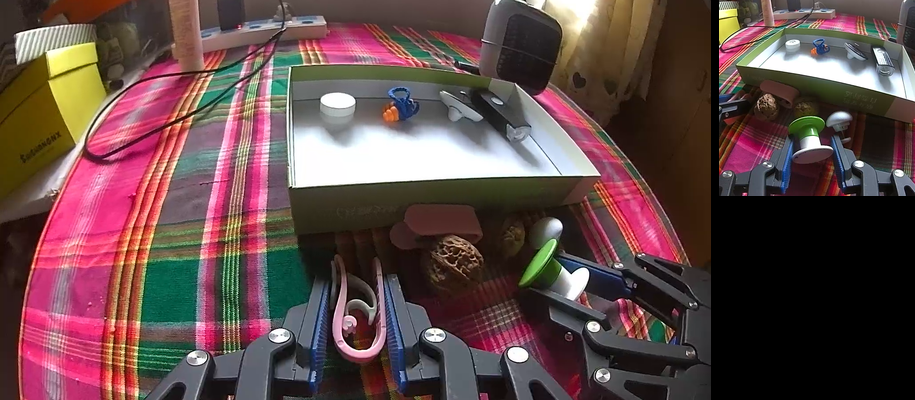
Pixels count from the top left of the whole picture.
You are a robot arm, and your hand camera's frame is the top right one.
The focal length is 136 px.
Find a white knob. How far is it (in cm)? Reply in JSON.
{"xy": [838, 119], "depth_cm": 11.7}
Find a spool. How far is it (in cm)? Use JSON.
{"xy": [810, 141], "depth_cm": 10.2}
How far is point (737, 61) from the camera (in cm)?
24.8
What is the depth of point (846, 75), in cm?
18.6
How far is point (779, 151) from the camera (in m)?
0.094
